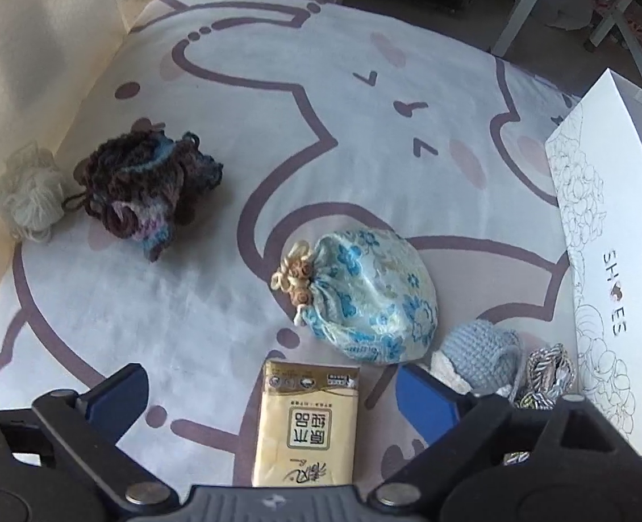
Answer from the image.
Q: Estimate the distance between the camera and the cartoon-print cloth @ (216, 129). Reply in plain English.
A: 31.2 cm or so.
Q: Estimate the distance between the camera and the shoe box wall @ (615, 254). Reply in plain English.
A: 26.5 cm or so.
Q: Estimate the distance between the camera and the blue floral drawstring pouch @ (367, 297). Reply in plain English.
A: 24.4 cm or so.
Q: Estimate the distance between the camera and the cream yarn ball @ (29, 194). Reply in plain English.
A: 23.7 cm or so.
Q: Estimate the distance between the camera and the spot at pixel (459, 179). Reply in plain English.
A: 32.5 cm or so.
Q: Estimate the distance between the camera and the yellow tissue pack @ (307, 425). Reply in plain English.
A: 21.0 cm or so.
